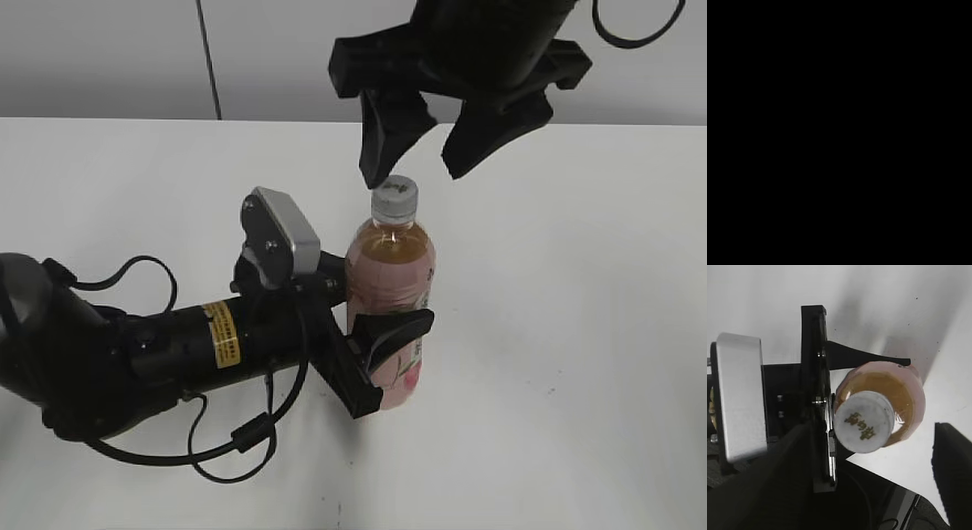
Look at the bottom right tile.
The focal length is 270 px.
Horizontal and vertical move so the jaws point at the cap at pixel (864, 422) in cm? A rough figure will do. 0 centimeters to the left and 1 centimeter up
